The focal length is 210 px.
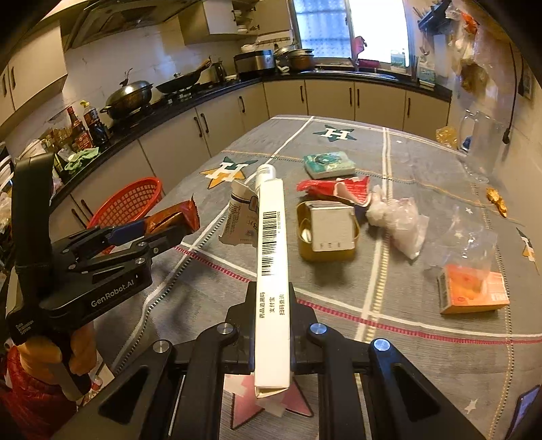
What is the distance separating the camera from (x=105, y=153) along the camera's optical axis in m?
0.608

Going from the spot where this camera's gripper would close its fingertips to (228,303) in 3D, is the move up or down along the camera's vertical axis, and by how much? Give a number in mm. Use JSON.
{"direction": "down", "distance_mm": 31}

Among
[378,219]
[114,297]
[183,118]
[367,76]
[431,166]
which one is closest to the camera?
[114,297]

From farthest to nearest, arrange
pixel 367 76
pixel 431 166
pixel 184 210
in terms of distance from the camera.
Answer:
pixel 367 76, pixel 431 166, pixel 184 210

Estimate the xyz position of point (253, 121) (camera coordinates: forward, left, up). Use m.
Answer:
(1.430, 0.103, 0.862)

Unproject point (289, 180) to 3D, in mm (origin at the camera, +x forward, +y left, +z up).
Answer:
(316, -35, 84)

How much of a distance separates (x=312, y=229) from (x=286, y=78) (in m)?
1.610

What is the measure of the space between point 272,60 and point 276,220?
182.2cm

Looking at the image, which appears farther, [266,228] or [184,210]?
[184,210]

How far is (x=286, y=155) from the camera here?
0.374 meters

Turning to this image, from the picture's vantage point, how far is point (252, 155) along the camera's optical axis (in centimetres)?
39.2

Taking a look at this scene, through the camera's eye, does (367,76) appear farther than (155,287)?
Yes

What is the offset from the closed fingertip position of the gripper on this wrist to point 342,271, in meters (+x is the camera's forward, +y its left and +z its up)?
(0.068, -0.075, -0.001)

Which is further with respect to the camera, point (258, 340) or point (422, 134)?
point (422, 134)

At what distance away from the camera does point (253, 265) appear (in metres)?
0.217

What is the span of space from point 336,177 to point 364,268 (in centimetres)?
16.5

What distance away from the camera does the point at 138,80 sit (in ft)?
3.085

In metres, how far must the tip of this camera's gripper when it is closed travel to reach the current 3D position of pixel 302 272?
0.082

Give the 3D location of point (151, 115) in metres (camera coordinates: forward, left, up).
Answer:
(0.818, 0.592, 0.605)

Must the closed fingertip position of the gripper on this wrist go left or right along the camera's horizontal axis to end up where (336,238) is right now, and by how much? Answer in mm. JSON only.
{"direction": "right", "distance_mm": 53}

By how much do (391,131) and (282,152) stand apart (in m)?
0.319

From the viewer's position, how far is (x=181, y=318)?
18.2 cm

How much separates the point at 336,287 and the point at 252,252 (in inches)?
3.84

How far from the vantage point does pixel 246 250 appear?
9.10 inches

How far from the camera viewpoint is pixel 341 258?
0.671 feet

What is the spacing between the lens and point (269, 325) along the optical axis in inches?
2.98

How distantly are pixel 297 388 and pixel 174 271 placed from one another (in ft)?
0.586
